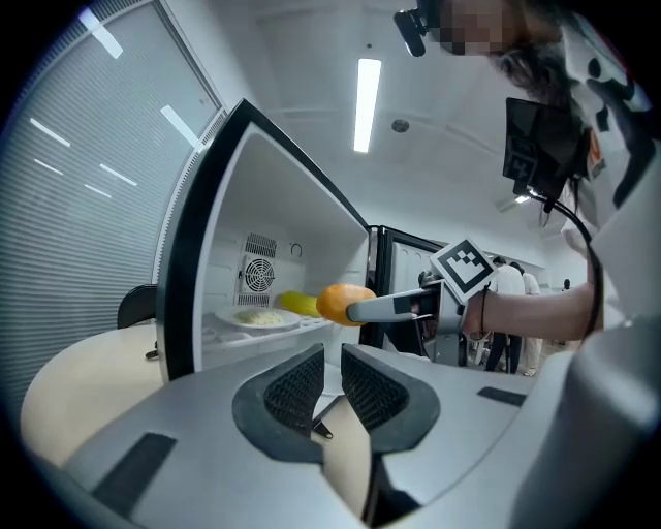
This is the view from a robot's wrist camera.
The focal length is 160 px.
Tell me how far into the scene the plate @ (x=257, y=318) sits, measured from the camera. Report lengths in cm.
The depth is 23.3 centimeters.
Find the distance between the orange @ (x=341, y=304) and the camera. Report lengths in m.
Close to 0.205 meters.
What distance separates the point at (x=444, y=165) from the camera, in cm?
I'd estimate 238.9 centimeters.
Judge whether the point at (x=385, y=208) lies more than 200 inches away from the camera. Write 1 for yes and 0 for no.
0
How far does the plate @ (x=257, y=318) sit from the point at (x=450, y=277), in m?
My estimate is 0.277 meters.
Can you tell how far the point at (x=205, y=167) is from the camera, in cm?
9.3 centimeters, roughly.
